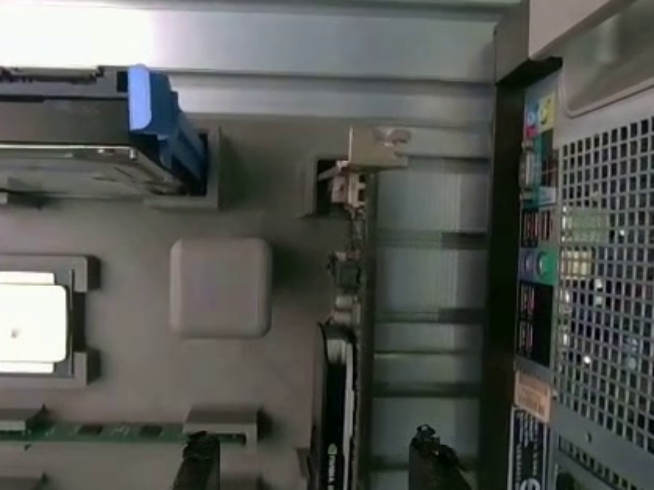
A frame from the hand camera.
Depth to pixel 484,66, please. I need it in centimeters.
32.7cm
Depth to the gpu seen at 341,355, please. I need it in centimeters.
24.3cm
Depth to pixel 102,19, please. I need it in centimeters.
31.1cm
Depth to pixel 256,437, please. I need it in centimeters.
31.2cm
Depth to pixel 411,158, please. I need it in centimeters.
32.6cm
